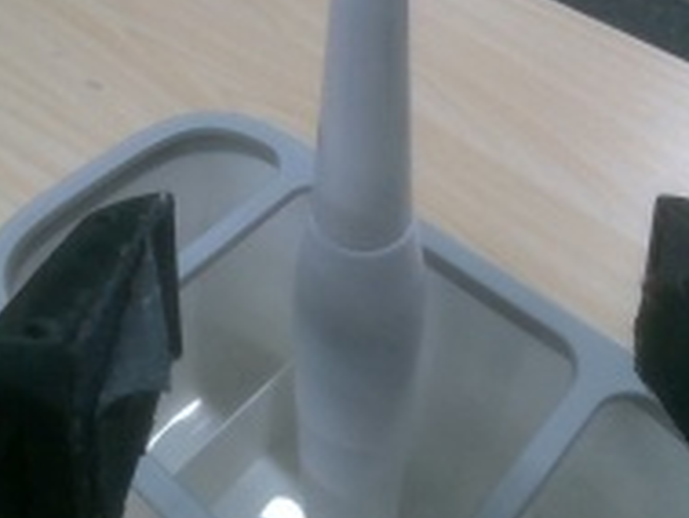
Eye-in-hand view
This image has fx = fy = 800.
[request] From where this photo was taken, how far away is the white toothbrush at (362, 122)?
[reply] Approximately 102 mm.
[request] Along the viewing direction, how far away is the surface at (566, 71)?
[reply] Approximately 371 mm.
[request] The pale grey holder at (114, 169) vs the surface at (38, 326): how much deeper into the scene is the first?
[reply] Approximately 109 mm.
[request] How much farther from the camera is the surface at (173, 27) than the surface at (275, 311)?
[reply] Approximately 181 mm.
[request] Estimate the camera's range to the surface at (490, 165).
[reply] Approximately 333 mm.
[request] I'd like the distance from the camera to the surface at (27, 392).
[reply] Approximately 67 mm.
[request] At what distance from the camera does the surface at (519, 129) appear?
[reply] Approximately 346 mm.
